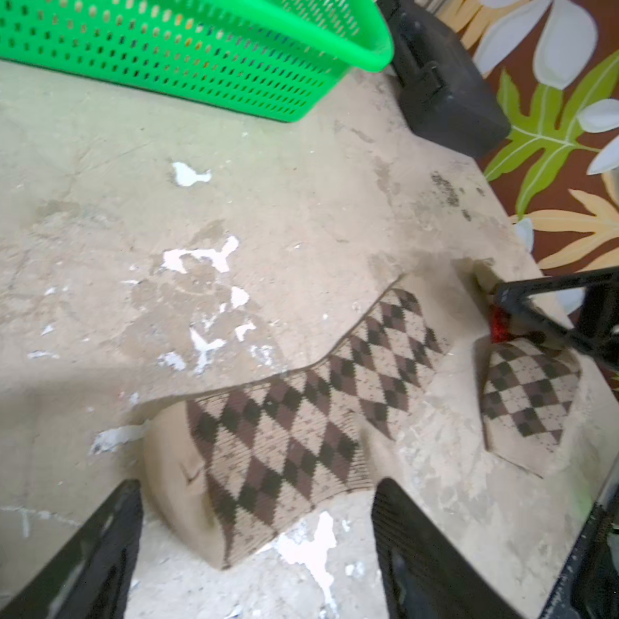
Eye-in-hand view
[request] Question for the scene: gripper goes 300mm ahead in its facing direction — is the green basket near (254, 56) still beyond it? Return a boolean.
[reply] False
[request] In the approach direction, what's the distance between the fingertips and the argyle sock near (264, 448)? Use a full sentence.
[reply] Looking down the gripper's axis, the fingertips are behind the argyle sock near (264, 448) by 83mm.
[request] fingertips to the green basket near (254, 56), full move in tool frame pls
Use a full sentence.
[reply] In the gripper's frame, the offset from the fingertips to the green basket near (254, 56) is 6mm left, 125mm up and 247mm forward.
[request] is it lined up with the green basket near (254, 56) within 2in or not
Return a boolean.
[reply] False
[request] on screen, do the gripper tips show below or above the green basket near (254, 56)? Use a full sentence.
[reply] In the image, the gripper tips are below the green basket near (254, 56).
